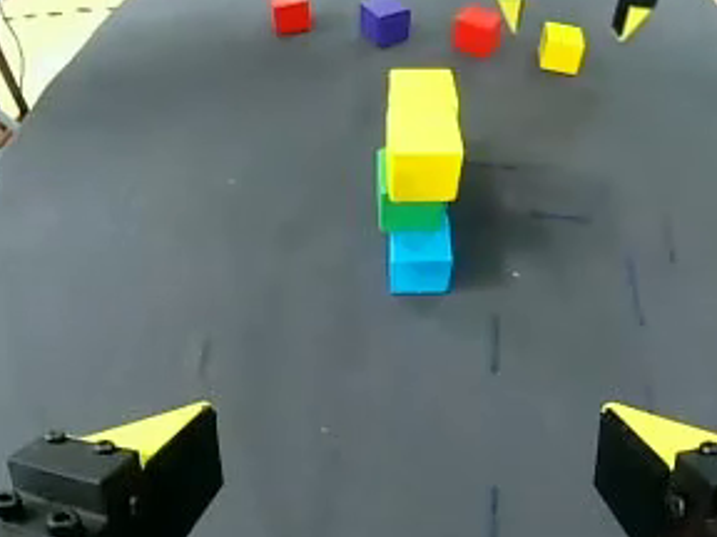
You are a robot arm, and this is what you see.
Were this image turned on its side clockwise, would the yellow cube at column 424, row 147 be shown below or above the red cube at column 292, row 8? Answer: Below
In the camera image, which way should you move to go from the red cube at column 292, row 8 toward the yellow cube at column 424, row 147, right or left? Answer: Right
Suppose someone stood far beyond both objects, looking straight back toward the camera. Which would be nearer to them, the yellow cube at column 424, row 147 or the small purple cube at column 387, row 16? Answer: The small purple cube
